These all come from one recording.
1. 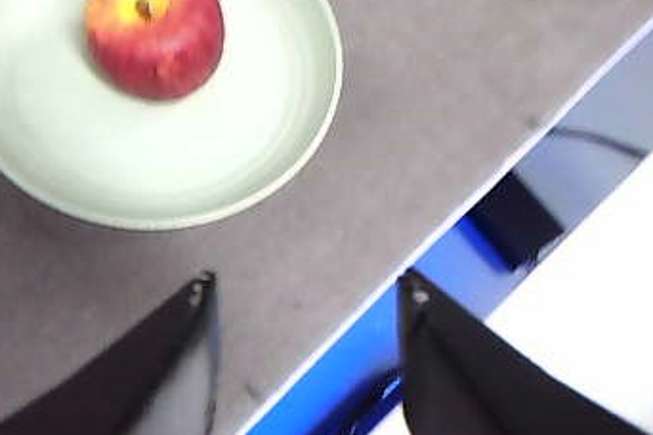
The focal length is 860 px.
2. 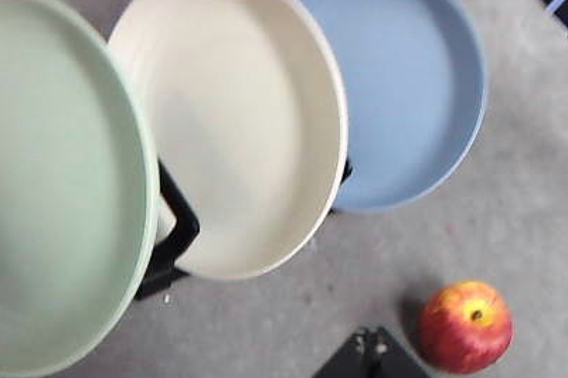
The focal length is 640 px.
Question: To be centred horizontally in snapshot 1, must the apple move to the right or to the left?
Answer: Right.

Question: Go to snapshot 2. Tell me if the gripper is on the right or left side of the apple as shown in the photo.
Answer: Left.

